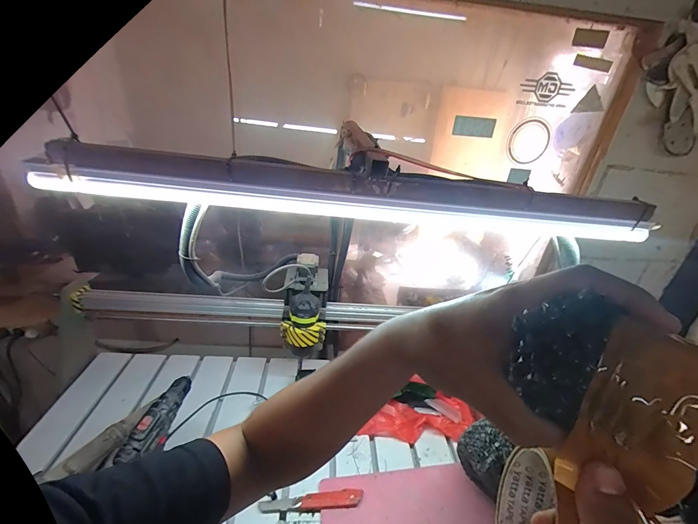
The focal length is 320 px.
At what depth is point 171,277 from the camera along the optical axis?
1402mm

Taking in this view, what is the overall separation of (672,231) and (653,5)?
2.417 feet

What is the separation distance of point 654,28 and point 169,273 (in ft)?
5.889

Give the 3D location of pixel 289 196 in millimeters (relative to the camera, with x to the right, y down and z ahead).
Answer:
(-80, -89, 429)

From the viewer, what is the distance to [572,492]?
17.6 cm

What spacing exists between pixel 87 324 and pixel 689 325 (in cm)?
294.1

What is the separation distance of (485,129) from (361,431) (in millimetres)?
932

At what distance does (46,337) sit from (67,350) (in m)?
0.087

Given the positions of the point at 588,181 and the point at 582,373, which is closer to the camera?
the point at 582,373

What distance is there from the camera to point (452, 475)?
0.752 m

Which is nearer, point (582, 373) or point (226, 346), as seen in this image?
point (582, 373)

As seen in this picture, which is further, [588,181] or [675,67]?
[588,181]

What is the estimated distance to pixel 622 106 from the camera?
92.9cm

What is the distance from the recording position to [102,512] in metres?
0.223

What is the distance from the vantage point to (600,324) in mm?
155

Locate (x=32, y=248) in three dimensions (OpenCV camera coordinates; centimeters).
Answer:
(-140.7, -6.2, 142.0)

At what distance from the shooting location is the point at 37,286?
129.4 cm

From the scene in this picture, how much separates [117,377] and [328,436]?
928mm

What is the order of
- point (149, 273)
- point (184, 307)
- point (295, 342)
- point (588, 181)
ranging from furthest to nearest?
point (149, 273) → point (588, 181) → point (184, 307) → point (295, 342)

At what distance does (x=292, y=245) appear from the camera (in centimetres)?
130.5

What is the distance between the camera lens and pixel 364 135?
24.71 inches

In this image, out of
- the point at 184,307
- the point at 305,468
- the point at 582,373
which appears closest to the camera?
the point at 582,373

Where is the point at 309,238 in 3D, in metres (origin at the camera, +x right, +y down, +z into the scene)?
(-0.157, -0.097, 1.281)
